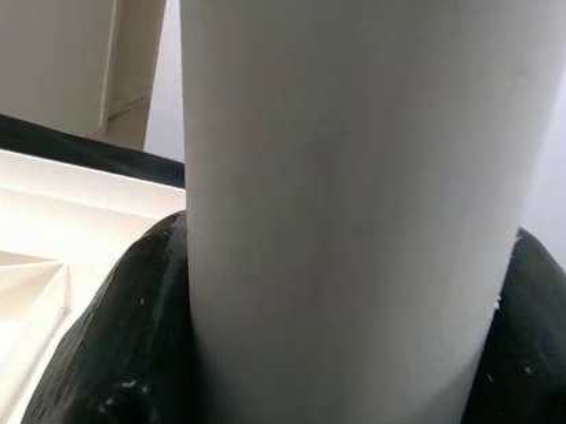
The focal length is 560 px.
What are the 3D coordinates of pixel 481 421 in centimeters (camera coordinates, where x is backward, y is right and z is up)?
(-6.6, 2.2, -2.4)

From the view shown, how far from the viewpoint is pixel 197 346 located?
67 millimetres

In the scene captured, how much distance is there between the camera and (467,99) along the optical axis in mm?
51

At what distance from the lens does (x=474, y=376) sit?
67 mm

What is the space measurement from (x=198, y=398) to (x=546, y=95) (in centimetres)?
5.2

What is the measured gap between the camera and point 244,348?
0.201 feet

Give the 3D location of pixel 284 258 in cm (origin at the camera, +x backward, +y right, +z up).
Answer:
(-5.5, 0.0, -0.4)

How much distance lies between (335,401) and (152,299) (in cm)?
2.3

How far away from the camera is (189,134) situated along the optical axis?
0.199ft

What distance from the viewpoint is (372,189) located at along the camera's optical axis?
0.052m

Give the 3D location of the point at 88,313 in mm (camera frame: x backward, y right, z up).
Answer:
(-68, -24, -12)

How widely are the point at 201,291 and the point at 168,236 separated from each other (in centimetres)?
1.5

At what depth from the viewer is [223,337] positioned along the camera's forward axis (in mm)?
63

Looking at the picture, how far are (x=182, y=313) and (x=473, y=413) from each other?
3.6 centimetres

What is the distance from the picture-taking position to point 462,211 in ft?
0.177

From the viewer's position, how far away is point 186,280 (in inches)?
2.72

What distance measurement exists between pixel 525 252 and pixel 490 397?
0.060 ft
